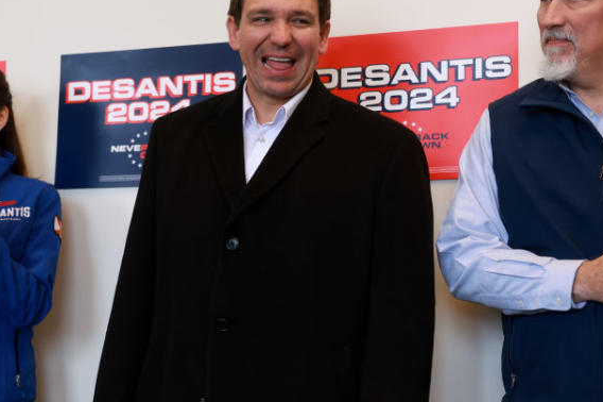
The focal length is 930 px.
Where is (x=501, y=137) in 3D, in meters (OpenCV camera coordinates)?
(0.48, -0.15, 2.29)

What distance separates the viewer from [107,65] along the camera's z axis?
121 inches

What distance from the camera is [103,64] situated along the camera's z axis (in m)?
3.09

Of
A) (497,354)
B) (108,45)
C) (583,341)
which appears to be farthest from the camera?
(108,45)

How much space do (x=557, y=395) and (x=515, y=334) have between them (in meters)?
0.19

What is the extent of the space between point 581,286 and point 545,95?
1.60 ft

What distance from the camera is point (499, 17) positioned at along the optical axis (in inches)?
107

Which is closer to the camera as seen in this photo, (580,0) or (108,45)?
(580,0)

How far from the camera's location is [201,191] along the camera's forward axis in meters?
2.18

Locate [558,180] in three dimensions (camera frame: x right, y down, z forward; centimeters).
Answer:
(58, -5, 216)

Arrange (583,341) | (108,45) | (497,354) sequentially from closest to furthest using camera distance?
(583,341) < (497,354) < (108,45)

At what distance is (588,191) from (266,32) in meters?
0.84

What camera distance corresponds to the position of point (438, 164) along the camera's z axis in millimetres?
2719

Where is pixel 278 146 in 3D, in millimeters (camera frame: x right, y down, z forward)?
(-53, -127, 2164)

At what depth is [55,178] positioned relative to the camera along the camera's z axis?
307cm

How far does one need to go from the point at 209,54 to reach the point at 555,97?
3.89 ft

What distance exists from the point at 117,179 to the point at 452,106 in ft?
3.60

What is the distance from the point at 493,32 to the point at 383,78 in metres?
0.34

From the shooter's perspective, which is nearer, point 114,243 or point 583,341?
point 583,341

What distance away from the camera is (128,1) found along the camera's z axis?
122 inches

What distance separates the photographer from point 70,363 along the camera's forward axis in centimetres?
298

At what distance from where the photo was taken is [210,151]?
7.31 ft
